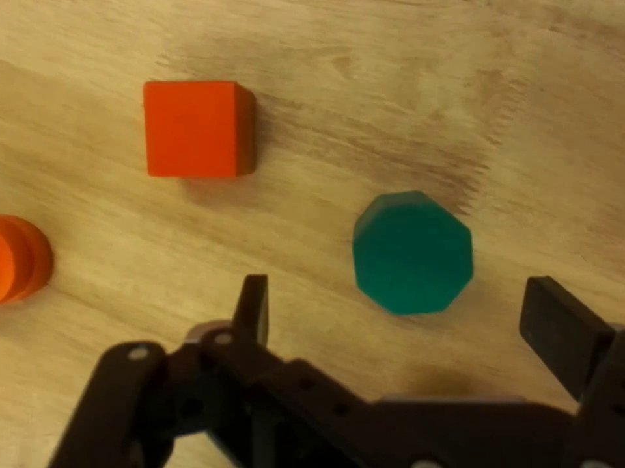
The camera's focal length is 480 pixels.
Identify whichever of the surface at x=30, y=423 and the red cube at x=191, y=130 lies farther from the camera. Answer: The surface at x=30, y=423 is the farther one.
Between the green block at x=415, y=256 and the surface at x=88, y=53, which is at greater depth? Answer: I think the surface at x=88, y=53.
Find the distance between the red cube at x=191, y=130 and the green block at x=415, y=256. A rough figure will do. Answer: Around 9 cm.
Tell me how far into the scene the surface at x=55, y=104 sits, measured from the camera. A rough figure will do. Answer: Close to 19 cm.
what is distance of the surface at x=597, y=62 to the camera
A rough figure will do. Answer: It's about 17 cm away.
